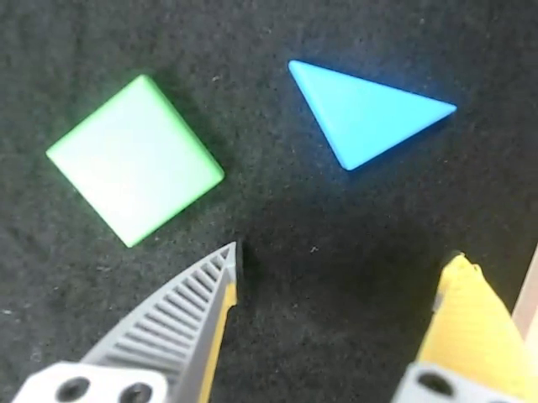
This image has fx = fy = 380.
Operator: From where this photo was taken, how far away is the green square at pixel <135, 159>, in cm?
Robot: 10.6 centimeters
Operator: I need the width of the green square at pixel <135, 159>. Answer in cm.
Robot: 3.6 centimeters
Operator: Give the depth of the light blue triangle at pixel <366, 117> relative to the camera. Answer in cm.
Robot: 10.5 centimeters
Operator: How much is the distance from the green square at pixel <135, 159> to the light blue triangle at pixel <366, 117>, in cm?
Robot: 6.5 centimeters
